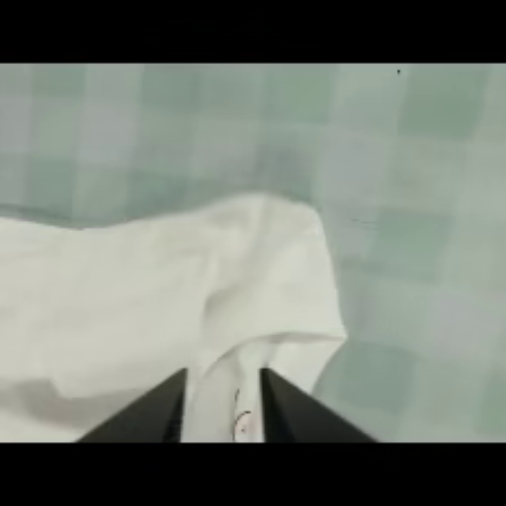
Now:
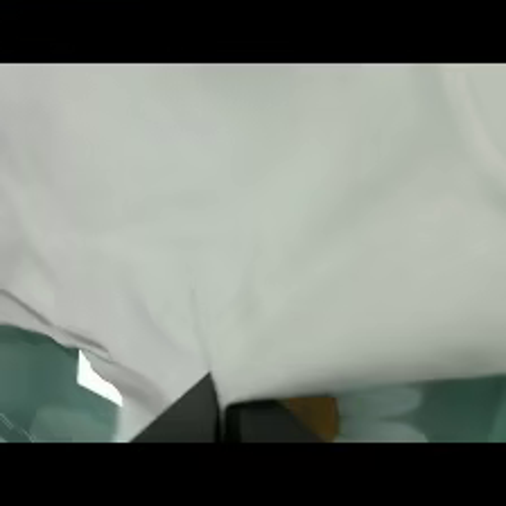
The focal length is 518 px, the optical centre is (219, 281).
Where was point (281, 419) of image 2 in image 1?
on the gripper
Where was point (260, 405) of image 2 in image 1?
on the gripper
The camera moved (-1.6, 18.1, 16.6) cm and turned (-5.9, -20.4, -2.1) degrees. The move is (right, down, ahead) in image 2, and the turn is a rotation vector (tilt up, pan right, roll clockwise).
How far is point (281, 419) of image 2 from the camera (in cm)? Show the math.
Match in image 1: it moves with the camera, so can't triangulate
Estimated depth ~ 14.6 cm
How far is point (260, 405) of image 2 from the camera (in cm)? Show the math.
Match in image 1: it moves with the camera, so can't triangulate
Estimated depth ~ 15.6 cm
